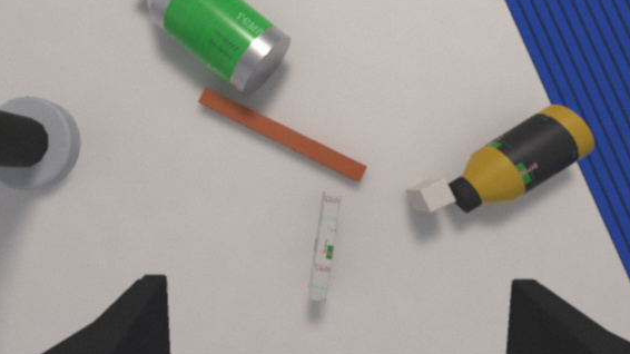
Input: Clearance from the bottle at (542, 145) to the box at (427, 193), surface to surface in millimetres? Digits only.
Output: 7
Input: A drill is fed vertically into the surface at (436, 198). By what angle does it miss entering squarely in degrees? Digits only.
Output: 0
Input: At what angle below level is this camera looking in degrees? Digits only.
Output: 88
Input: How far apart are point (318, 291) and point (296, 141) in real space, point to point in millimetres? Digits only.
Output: 134
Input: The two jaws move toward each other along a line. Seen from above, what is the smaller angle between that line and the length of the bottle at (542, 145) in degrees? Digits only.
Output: 32
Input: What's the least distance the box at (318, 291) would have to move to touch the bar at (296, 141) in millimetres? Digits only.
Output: 18
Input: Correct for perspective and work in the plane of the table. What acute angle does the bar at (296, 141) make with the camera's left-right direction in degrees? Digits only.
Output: 26
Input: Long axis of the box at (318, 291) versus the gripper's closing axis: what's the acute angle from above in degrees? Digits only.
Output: 81
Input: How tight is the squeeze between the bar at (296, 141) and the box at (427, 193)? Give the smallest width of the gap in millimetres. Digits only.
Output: 43
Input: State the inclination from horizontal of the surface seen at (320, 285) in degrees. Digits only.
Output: 0
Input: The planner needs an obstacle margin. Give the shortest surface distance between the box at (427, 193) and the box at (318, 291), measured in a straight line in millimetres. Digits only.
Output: 65
